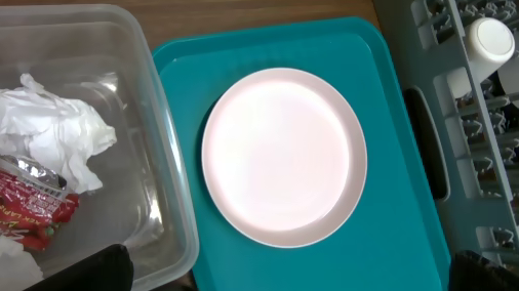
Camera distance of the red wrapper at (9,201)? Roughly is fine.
9 inches.
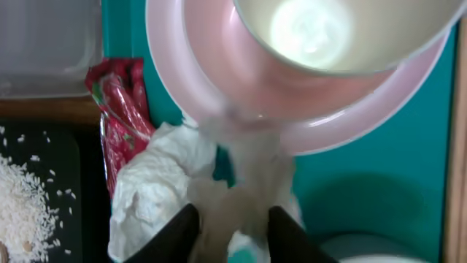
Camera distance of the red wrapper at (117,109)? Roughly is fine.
7 inches.
